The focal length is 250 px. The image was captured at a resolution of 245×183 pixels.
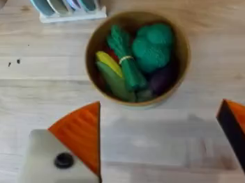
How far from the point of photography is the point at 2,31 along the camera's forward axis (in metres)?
0.494

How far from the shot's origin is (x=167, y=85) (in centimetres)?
36.8

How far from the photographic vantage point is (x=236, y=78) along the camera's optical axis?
420 millimetres

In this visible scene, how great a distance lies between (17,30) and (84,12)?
0.463ft

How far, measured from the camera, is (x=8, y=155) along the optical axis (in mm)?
431

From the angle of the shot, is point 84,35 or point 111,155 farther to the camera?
point 84,35

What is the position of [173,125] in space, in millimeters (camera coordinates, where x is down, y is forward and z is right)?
(55, 412, 80)

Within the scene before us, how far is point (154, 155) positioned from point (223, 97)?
0.465ft

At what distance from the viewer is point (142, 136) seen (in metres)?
0.414

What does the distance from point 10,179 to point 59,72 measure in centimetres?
20.8

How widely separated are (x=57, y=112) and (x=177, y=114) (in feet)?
0.668

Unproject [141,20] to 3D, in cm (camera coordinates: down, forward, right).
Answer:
(-10.2, 37.2, 2.6)

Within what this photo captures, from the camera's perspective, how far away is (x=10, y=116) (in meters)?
0.449

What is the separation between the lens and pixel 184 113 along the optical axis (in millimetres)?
416

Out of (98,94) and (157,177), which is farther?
(98,94)

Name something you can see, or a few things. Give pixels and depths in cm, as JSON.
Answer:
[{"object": "vegetable", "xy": [124, 58], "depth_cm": 36.2}, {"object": "bucket", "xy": [178, 55], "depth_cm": 36.7}]

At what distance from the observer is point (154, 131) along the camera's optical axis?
16.28 inches
